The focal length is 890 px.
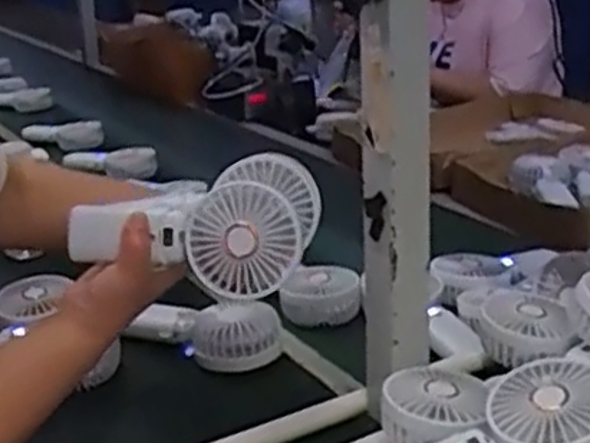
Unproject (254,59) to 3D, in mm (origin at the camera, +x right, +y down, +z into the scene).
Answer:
(-103, -416, 2273)

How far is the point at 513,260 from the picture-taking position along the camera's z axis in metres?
1.126

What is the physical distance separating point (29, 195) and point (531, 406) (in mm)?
583

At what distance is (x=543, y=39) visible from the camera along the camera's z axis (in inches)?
87.73

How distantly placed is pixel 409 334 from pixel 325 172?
3.034 ft

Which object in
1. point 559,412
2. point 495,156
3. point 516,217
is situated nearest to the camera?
point 559,412

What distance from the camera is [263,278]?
70.0cm

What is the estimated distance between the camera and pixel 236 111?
205.7cm

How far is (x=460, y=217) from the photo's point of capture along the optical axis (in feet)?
4.568

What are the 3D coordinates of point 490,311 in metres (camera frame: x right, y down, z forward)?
(0.186, 0.086, 0.864)

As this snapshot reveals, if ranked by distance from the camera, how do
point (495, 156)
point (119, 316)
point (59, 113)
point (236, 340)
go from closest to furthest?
point (119, 316)
point (236, 340)
point (495, 156)
point (59, 113)

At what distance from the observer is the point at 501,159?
1.554m

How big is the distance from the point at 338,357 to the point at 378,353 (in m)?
0.252

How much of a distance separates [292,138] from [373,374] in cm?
120.6

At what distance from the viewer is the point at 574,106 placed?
6.551 ft

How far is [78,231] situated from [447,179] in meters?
0.844

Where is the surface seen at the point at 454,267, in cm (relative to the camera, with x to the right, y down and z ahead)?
(18.7, 5.4, 106.4)

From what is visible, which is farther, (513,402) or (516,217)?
(516,217)

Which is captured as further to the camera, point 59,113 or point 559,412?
point 59,113

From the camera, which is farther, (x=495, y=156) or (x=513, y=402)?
(x=495, y=156)

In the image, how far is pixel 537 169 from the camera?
1.437m

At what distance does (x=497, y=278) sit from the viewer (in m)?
1.031

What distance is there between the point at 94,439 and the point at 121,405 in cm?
6.5
